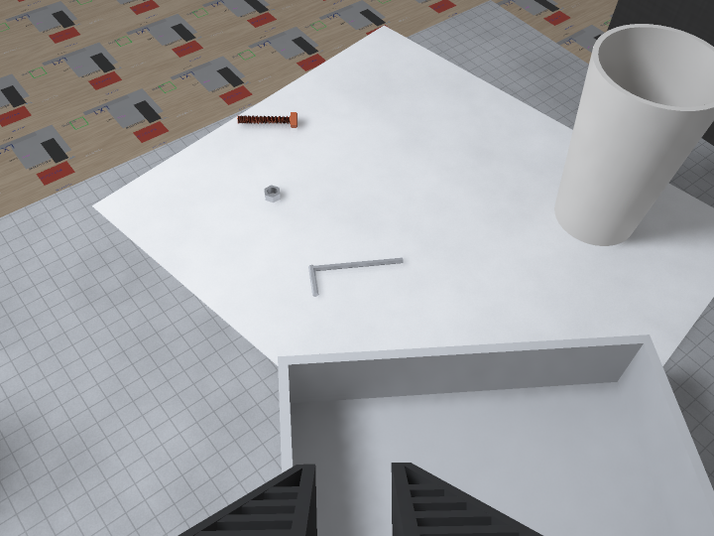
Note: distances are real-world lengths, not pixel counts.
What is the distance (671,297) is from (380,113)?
229mm

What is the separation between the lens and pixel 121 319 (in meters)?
0.39

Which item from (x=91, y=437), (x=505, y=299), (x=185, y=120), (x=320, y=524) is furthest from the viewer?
(x=185, y=120)

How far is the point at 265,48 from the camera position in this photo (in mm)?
1886

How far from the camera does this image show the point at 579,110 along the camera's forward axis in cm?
39.4

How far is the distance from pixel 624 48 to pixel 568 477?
23.3 centimetres

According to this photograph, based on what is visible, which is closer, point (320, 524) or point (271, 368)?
point (320, 524)

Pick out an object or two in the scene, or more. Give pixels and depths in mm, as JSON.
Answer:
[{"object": "cup", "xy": [633, 129], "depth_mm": 360}, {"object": "bolt", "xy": [270, 119], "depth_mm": 489}, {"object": "nut", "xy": [272, 191], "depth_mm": 453}, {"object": "hex key", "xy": [344, 266], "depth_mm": 418}]

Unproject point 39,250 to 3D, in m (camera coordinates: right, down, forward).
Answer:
(-0.187, -0.010, 0.418)

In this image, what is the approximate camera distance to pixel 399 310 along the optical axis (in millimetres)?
404

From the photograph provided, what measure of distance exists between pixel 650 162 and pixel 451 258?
0.12m

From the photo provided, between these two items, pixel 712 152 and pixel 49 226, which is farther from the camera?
pixel 712 152

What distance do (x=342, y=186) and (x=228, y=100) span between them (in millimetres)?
1369

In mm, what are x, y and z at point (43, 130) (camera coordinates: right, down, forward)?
(-727, -318, 1651)

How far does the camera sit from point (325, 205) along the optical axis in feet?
1.48

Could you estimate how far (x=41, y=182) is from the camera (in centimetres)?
155.1

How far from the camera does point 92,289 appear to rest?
40.3cm

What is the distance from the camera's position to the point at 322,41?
191.7 centimetres
